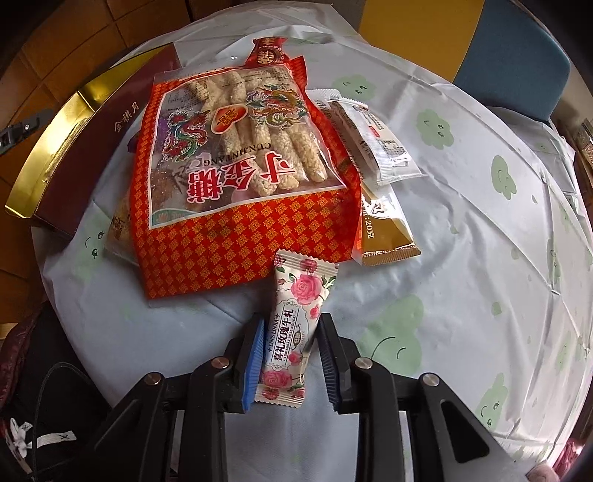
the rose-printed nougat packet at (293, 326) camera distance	108 millimetres
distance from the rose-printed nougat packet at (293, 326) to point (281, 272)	28 millimetres
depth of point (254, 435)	103 millimetres
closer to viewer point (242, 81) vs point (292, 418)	point (292, 418)
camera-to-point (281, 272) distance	115 millimetres
